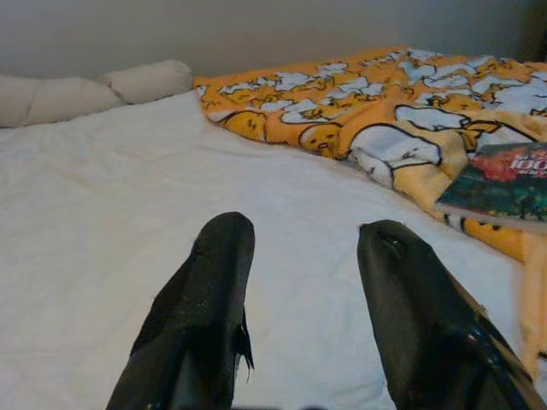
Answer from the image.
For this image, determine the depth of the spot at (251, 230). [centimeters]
Estimated at 10.1cm.
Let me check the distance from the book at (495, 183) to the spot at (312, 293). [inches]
Looks like 11.6in.
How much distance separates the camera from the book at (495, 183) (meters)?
Roughly 0.462m.
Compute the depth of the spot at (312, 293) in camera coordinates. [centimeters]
38.3cm.
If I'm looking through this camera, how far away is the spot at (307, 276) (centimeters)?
Estimated at 40.5cm.
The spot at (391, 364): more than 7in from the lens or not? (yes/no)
no
